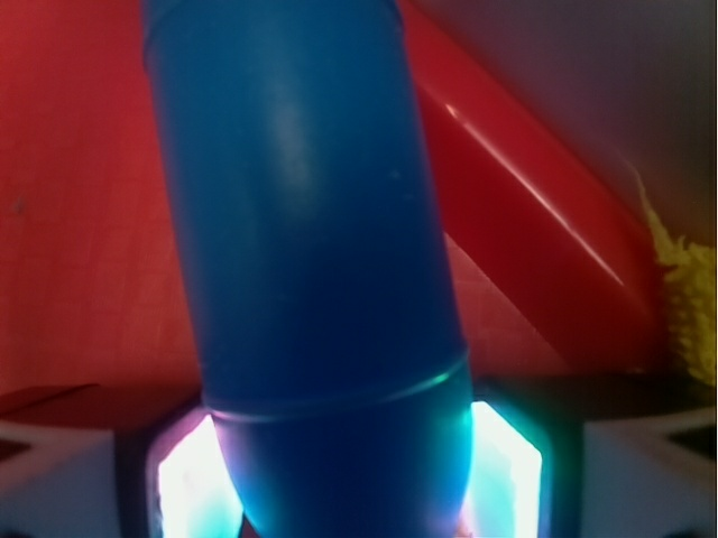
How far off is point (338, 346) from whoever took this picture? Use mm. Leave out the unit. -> 54
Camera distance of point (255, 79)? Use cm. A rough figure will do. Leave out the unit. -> 5
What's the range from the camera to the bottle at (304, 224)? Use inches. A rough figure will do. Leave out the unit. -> 2
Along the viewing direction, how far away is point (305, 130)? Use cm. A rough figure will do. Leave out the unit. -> 5
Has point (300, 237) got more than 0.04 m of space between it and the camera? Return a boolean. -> true
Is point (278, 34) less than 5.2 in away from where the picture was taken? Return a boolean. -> true
